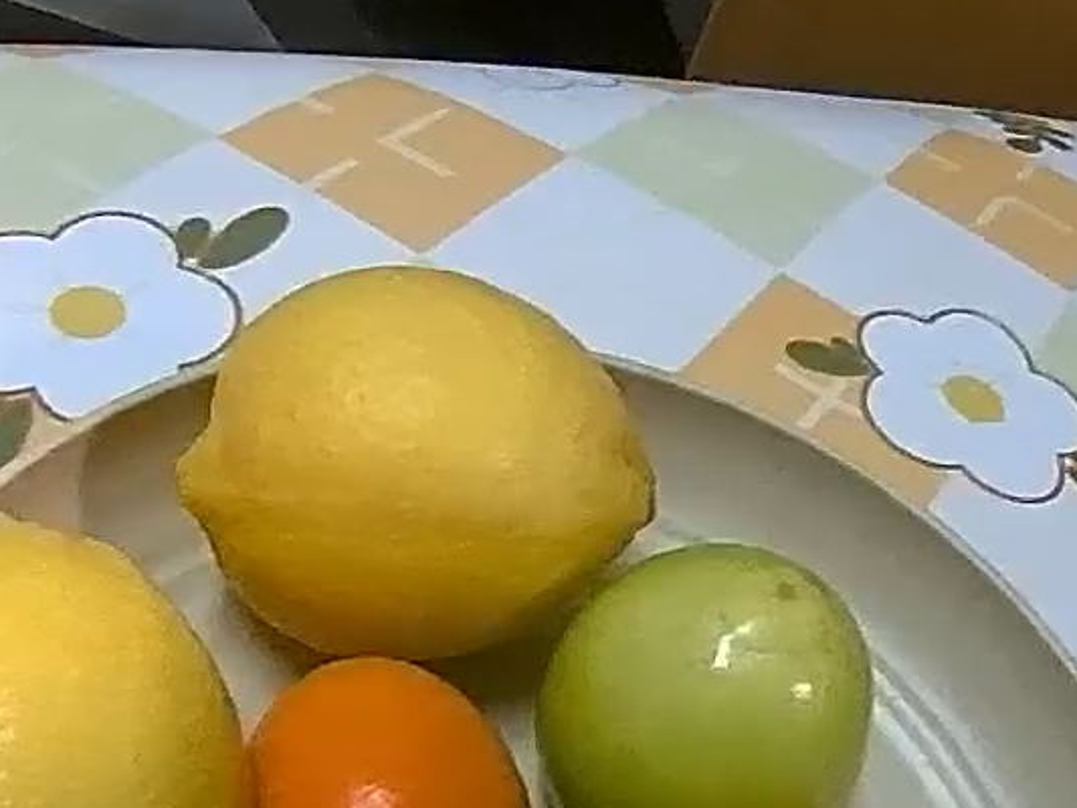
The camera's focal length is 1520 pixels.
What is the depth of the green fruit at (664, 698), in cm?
20.4
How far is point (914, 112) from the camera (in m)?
0.41
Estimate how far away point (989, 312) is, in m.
0.34
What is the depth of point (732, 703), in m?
0.20
